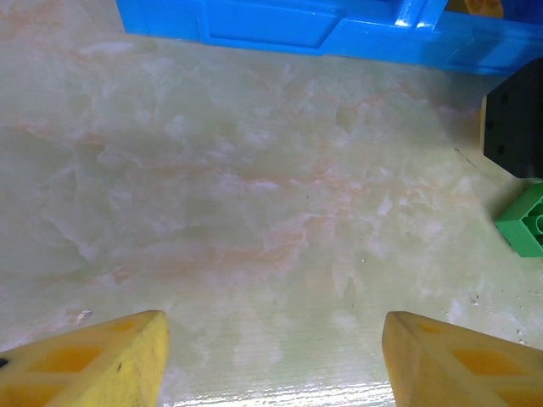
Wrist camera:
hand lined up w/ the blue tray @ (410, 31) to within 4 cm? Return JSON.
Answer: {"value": false}
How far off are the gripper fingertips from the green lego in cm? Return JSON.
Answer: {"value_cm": 20.4}
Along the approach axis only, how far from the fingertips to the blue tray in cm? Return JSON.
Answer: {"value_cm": 13.9}
